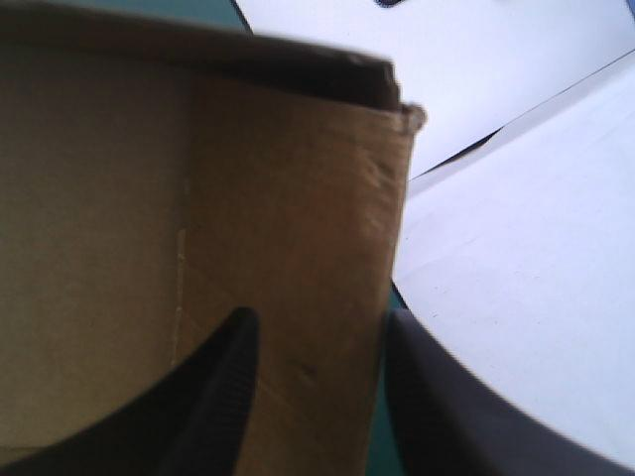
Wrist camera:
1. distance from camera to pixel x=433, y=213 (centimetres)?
33.0 cm
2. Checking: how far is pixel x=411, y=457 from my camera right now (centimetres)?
9.7 cm
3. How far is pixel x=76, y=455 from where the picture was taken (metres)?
0.062 m
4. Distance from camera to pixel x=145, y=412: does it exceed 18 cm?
no
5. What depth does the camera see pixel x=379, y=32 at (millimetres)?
315 mm
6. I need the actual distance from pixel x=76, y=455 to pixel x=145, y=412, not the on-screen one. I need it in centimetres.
1.4 cm
